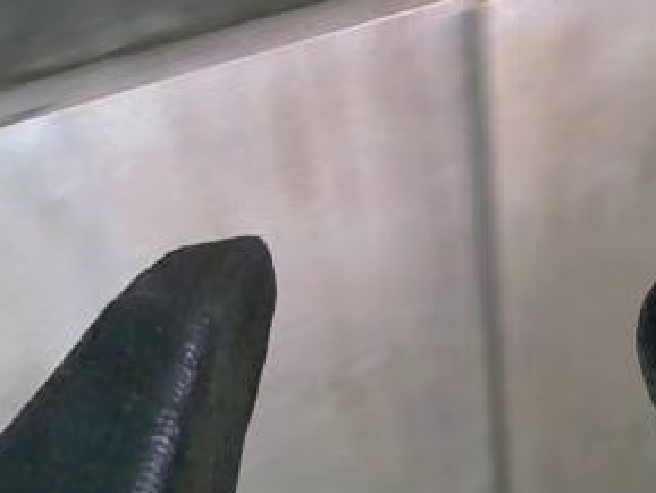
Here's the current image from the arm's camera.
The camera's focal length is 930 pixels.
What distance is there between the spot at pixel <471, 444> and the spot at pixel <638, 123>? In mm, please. 241 millimeters
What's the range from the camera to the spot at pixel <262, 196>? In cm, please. 44.2 centimeters
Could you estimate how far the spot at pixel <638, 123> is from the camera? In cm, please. 50.7 centimeters
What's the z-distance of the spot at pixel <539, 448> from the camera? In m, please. 0.646 meters
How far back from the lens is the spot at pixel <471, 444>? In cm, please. 61.5 centimeters
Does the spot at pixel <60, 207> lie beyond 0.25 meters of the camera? yes
